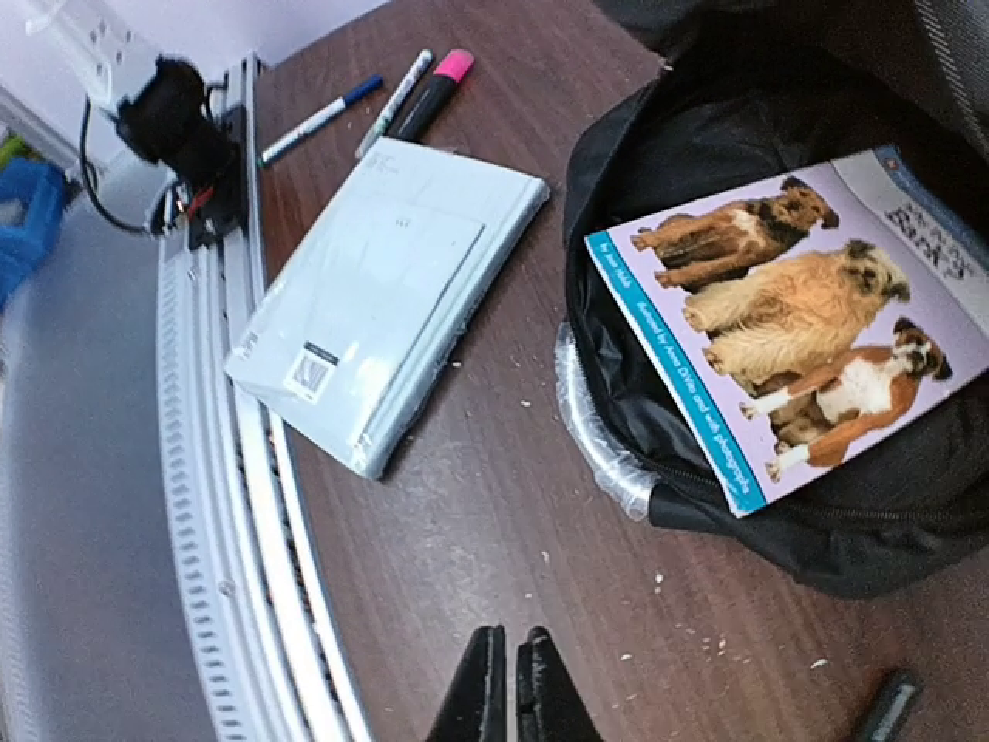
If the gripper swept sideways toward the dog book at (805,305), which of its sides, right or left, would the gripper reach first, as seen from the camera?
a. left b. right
a. left
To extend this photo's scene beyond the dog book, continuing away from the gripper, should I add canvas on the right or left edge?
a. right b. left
a. right
